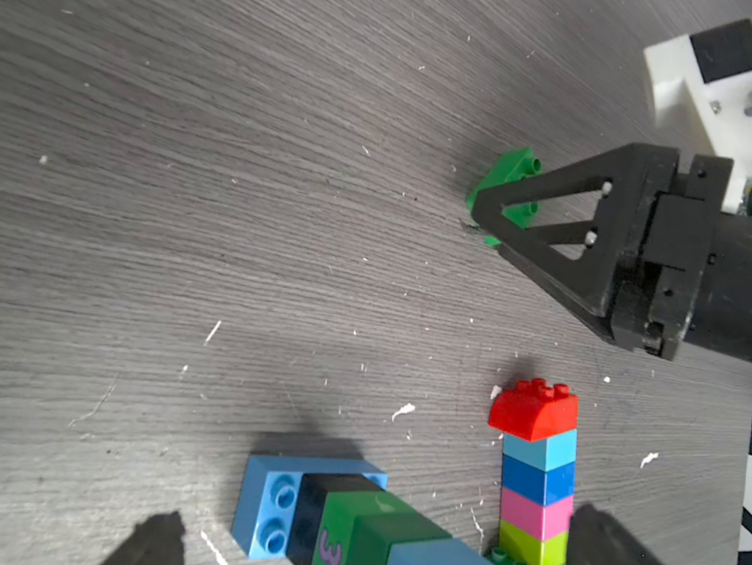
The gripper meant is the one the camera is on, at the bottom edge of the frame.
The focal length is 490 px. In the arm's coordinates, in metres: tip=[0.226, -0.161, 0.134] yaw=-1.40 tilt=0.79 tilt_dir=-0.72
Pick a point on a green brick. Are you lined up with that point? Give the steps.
Green brick: pixel (379, 532)
Going straight down, the gripper lands at: (175, 403)
Gap right in the image: about 0.047 m
Gap up in the image: about -0.034 m
Image right, in the arm's axes = (cos(yaw), sin(yaw)) = (cos(-1.40), sin(-1.40)) = (0.170, -0.985)
Image up, in the arm's axes = (-sin(yaw), cos(yaw)) = (0.985, 0.170)
Move = gap right * image right + gap up * image up = 0.047 * (0.170, -0.985) + (-0.034) * (0.985, 0.170) = (-0.025, -0.052) m
Target = tip + move = (0.226, -0.161) + (-0.025, -0.052) = (0.201, -0.213) m
Length of the move = sqrt((-0.025)^2 + (-0.052)^2) = 0.058 m
Lined up (within 0.02 m)? 0.058 >= 0.02, so no
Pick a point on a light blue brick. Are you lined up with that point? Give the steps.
Light blue brick: pixel (550, 453)
Going straight down, the gripper lands at: (175, 403)
Gap right in the image: about 0.204 m
Gap up in the image: about -0.054 m
Image right, in the arm's axes = (cos(yaw), sin(yaw)) = (cos(-1.40), sin(-1.40)) = (0.170, -0.985)
Image up, in the arm's axes = (-sin(yaw), cos(yaw)) = (0.985, 0.170)
Move = gap right * image right + gap up * image up = 0.204 * (0.170, -0.985) + (-0.054) * (0.985, 0.170) = (-0.019, -0.210) m
Target = tip + move = (0.226, -0.161) + (-0.019, -0.210) = (0.207, -0.371) m
Length of the move = sqrt((-0.019)^2 + (-0.210)^2) = 0.211 m
Lined up (within 0.02 m)? 0.211 >= 0.02, so no
